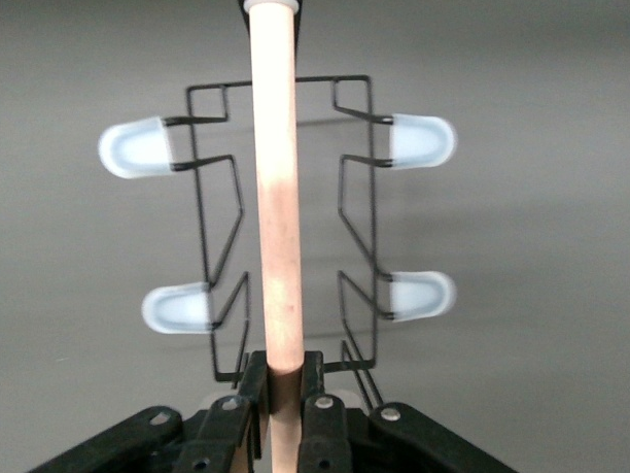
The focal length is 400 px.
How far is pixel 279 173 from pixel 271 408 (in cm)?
8.5

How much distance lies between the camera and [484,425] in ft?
1.606

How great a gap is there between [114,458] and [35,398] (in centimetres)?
51.4

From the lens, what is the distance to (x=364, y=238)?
17.54 inches

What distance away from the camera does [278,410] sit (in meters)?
0.143

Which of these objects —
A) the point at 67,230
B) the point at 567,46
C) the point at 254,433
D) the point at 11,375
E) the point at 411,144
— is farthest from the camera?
the point at 11,375

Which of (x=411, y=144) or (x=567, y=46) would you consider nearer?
(x=411, y=144)

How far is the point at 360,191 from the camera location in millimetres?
436

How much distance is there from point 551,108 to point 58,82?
20.37 inches

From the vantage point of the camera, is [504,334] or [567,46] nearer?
[567,46]

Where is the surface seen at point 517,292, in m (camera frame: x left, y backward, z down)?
(-0.233, -0.457, 0.064)

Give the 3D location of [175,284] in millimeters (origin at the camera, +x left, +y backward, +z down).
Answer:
(160, -457, 56)

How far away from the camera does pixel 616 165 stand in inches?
16.88

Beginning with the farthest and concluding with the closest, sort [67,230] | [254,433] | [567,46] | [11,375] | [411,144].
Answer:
[11,375]
[67,230]
[567,46]
[411,144]
[254,433]

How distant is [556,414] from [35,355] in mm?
641

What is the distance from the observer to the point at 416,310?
0.546 feet

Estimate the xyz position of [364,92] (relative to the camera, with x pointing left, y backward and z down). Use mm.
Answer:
(-52, -416, -150)

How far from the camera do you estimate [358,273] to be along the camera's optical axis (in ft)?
1.487

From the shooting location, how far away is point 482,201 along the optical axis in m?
0.437

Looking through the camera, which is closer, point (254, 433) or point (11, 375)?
point (254, 433)

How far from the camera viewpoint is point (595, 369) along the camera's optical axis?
1.558 feet

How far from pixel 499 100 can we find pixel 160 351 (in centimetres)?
47.4

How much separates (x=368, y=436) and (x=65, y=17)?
1.588ft
